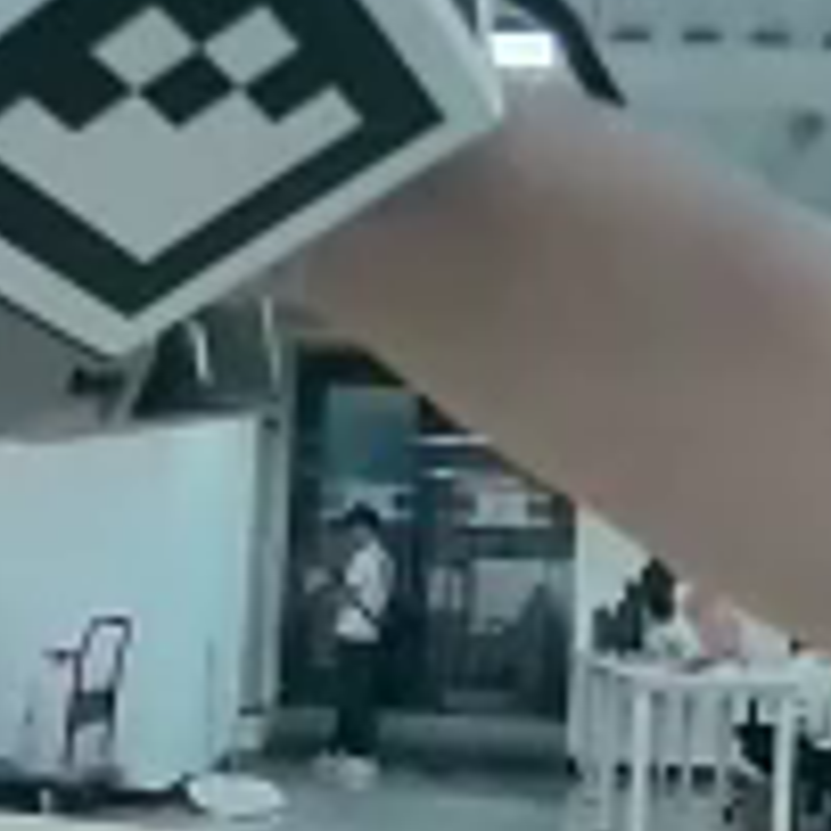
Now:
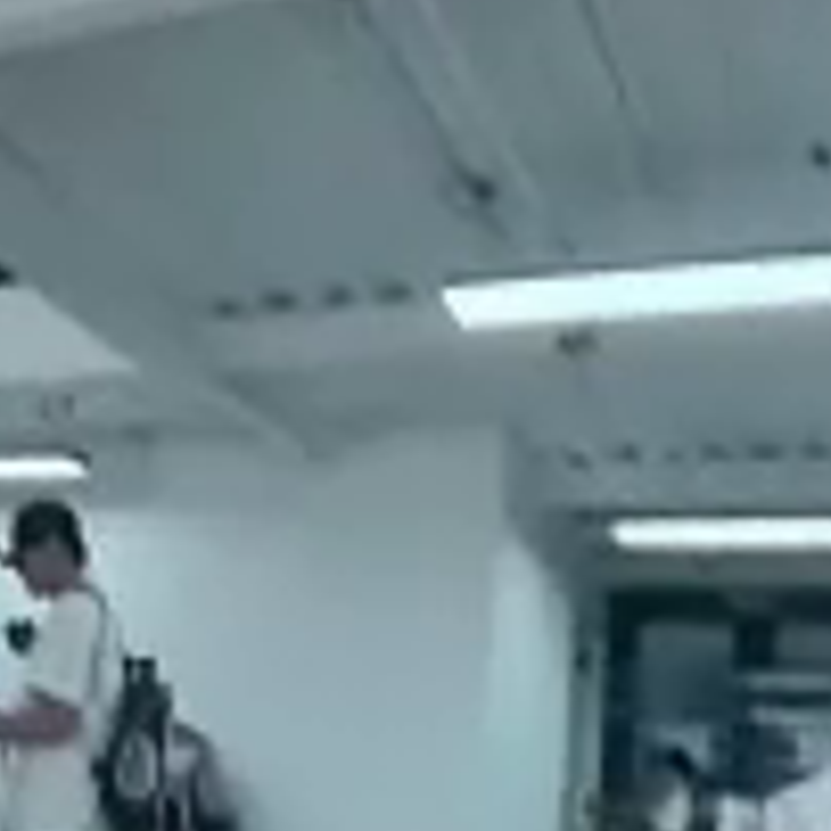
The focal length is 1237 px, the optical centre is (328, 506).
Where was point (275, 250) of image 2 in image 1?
out of view
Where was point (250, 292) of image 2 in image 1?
out of view
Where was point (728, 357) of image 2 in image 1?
hidden
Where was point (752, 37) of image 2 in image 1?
out of view
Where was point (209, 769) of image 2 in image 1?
out of view
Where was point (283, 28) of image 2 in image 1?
out of view
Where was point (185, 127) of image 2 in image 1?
out of view
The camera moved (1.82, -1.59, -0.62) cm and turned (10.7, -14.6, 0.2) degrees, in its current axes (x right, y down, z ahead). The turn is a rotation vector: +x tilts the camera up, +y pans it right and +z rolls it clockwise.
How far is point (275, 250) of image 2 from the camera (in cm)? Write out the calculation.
Match in image 1: out of view, so can't triangulate
Estimated depth ≈ 430.6 cm
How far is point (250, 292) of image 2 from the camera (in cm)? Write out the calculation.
Match in image 1: out of view, so can't triangulate
Estimated depth ≈ 464.1 cm
